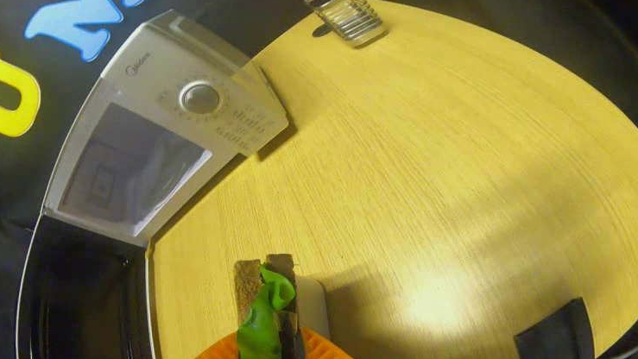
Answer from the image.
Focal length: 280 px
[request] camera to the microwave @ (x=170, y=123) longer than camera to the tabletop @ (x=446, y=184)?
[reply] Yes.
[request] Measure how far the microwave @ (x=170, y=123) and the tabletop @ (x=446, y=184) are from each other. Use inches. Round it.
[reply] 12 in.
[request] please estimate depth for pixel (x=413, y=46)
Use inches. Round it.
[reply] 13 in.
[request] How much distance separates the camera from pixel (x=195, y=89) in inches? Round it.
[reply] 11 in.
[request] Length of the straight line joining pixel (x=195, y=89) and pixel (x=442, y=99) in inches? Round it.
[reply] 10 in.
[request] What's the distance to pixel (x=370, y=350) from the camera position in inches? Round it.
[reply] 6 in.
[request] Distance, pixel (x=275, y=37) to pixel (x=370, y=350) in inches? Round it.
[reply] 29 in.
